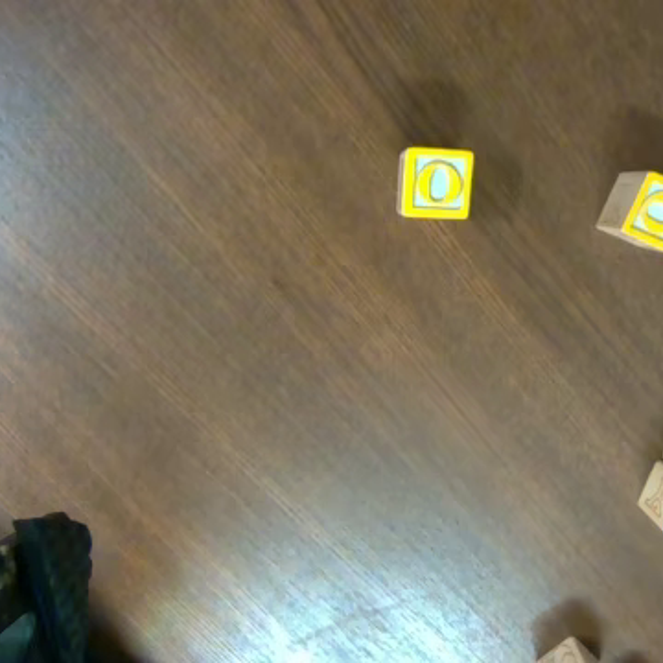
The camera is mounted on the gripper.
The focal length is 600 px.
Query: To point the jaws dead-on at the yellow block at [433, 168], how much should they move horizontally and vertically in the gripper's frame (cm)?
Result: Right by 2.3 cm, up by 2.1 cm.
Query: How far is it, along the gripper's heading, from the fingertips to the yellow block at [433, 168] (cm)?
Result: 20.2 cm.
